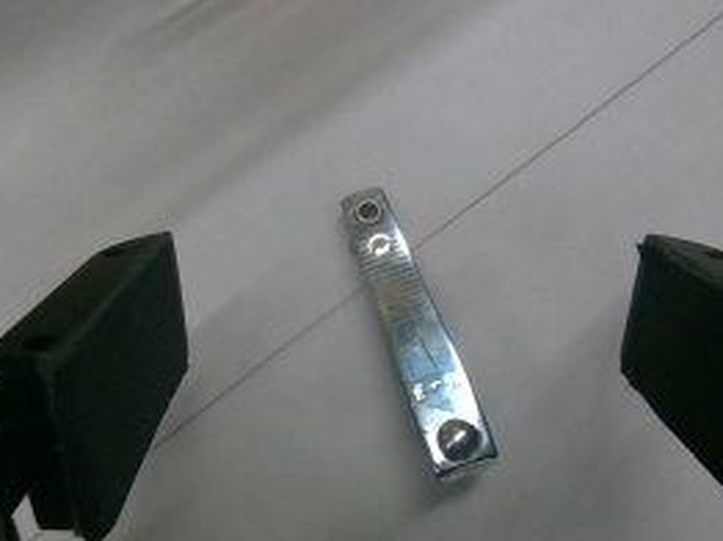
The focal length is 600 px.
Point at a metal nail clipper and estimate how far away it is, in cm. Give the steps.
Pixel: (418, 335)
Edges: (365, 192), (469, 471)
Span in pixels = sqrt((469 - 365)**2 + (471 - 192)**2) = 298 px
Actual span ~ 5.8 cm
Depth = focal length * actual span / span in pixels = 600 * 5.8 / 298 = 11.7 cm
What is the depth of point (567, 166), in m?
0.13
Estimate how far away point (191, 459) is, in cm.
11.3
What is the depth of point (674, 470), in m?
0.12
